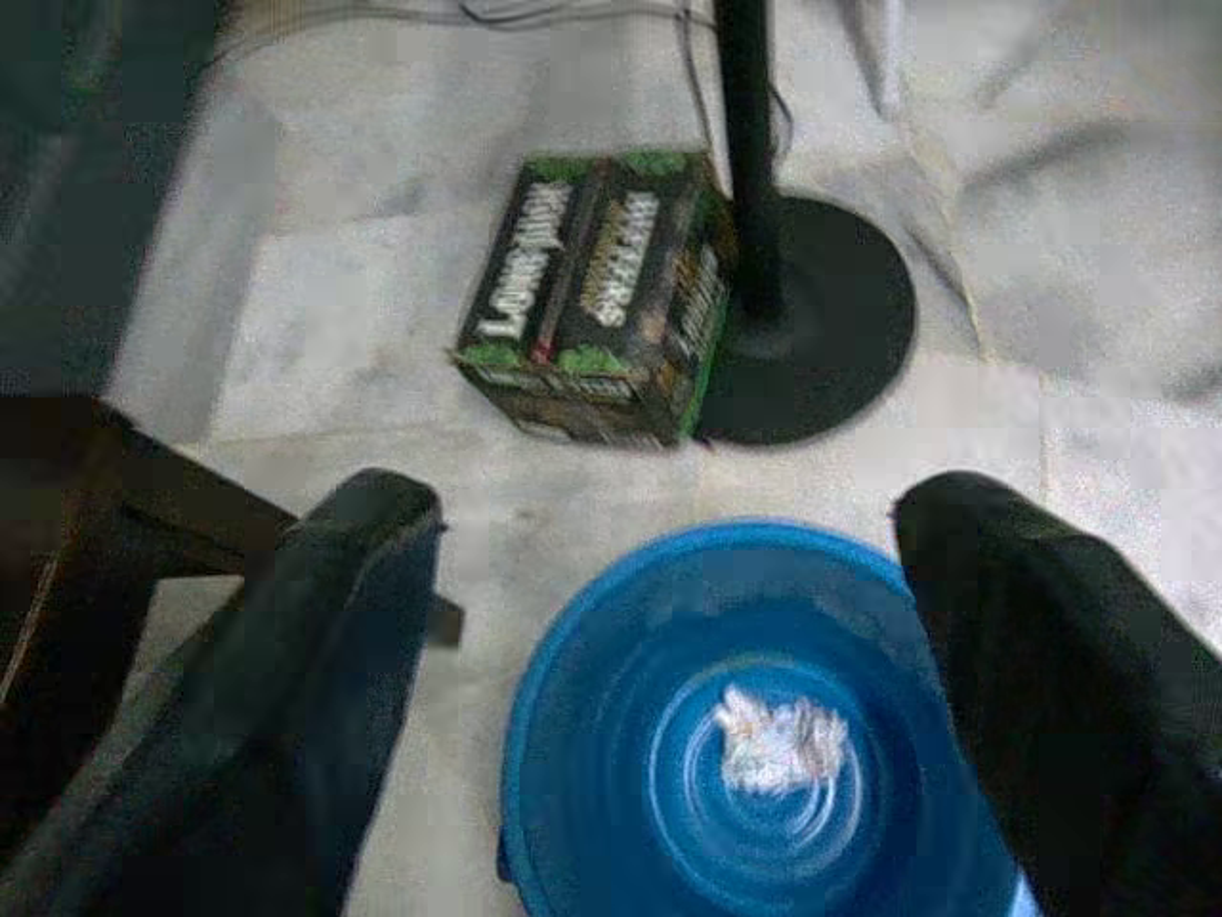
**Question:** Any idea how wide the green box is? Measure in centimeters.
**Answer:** 22.0 centimeters

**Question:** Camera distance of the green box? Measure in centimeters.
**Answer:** 63.1 centimeters

